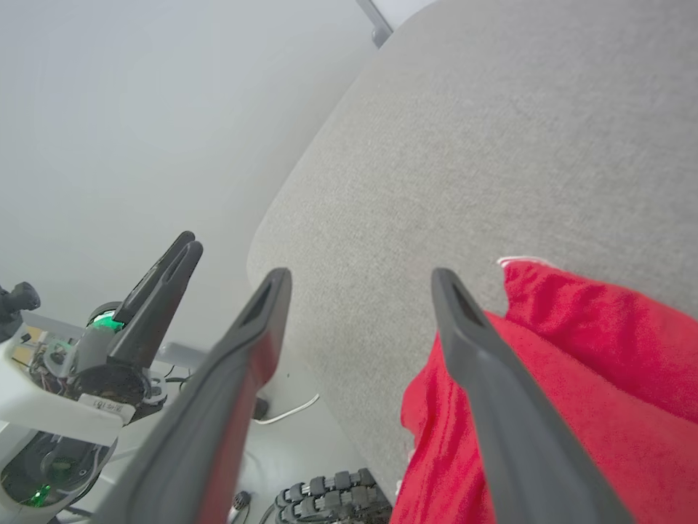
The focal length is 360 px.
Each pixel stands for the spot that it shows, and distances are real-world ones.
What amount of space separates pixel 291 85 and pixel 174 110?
0.919ft

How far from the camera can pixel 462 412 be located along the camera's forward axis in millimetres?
179

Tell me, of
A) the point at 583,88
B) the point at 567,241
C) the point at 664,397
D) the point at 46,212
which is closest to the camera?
the point at 664,397

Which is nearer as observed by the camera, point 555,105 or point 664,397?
point 664,397

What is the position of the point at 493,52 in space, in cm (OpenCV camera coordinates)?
(14.2, -20.6, 34.0)

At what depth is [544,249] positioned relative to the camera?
0.217m

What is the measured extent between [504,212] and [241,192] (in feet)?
2.548

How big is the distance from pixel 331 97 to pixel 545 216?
2.723 ft

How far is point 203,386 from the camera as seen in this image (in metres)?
0.069

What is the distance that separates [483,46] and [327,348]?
13.48 inches

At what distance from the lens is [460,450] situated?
0.572ft

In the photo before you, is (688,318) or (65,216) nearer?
(688,318)

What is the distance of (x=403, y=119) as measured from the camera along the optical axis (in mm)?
389

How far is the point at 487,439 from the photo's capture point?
72 millimetres

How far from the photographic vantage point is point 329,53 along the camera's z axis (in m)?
0.887

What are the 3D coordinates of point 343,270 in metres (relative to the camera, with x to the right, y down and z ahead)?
(-0.005, 0.008, 0.351)

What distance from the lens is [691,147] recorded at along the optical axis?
183 millimetres

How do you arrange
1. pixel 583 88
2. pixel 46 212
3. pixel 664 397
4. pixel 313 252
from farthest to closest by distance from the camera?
pixel 46 212
pixel 313 252
pixel 583 88
pixel 664 397

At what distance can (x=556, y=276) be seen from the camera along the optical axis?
0.168m

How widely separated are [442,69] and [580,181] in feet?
0.776

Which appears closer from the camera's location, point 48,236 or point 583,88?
point 583,88

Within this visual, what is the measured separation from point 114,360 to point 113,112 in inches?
30.67

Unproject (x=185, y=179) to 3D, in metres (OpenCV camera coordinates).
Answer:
(-0.400, -0.201, 0.873)
